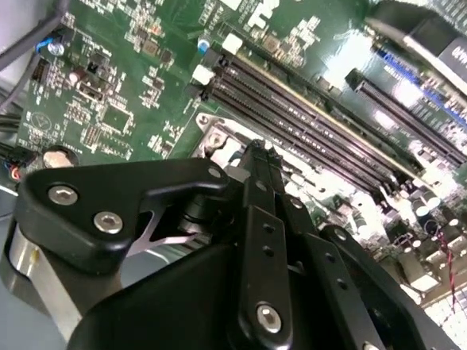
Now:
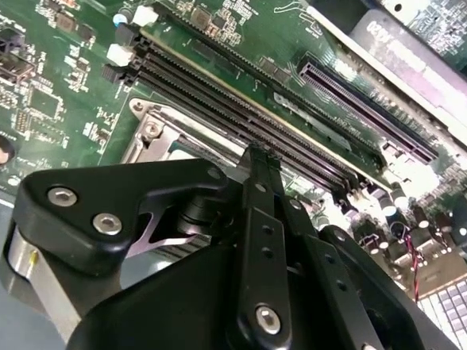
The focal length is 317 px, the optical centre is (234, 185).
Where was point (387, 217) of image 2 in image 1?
[418, 218]
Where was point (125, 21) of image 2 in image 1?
[209, 46]
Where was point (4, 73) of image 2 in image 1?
[91, 91]
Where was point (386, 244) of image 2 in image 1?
[419, 243]
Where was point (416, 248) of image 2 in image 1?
[447, 245]
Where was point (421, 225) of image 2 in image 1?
[451, 223]
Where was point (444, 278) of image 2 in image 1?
out of view
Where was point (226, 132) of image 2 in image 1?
[282, 142]
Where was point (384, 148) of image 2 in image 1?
[419, 154]
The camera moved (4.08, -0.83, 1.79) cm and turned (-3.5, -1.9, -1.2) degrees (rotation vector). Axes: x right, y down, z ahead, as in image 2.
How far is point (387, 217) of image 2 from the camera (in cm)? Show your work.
Match in image 1: (418, 218)
Lens distortion: small
Without the rotation = (418, 218) rotated by (3.5, 1.9, 1.2) degrees = (431, 203)
Parallax in x = 431 - 387 = 44 px
Pixels from centre = 431 - 234 = 197 px
Depth = (focal length * move right - pixels from centre * move ahead) / parallax = (317 * 4.08 - 197 * 1.79) / 44 = (1293.36 - 352.63) / 44 = 940.73 / 44 = 21.4 cm
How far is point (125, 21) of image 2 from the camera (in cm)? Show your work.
Match in image 1: (209, 46)
Lens distortion: small
Without the rotation = (209, 46) rotated by (3.5, 1.9, 1.2) degrees = (222, 22)
Parallax in x = 222 - 125 = 97 px
Pixels from centre = 222 - 234 = -12 px
Depth = (focal length * move right - pixels from centre * move ahead) / parallax = (317 * 4.08 - (-12) * 1.79) / 97 = (1293.36 - (-21.48)) / 97 = 1314.84 / 97 = 13.6 cm
